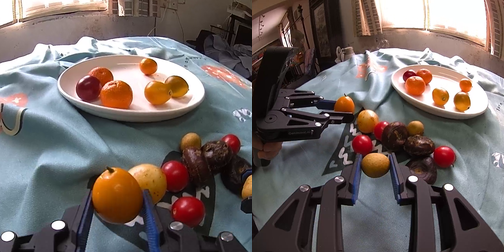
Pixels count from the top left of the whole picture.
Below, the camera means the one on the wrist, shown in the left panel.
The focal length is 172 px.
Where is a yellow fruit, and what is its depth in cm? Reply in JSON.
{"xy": [150, 180], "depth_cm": 13.7}
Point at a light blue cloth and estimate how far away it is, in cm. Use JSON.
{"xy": [5, 168], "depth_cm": 17.2}
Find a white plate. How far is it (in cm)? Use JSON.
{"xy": [194, 104], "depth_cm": 20.8}
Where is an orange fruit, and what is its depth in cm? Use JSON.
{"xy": [116, 194], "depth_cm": 9.9}
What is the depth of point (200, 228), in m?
0.14
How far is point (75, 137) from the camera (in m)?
0.17
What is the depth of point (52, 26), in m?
0.77
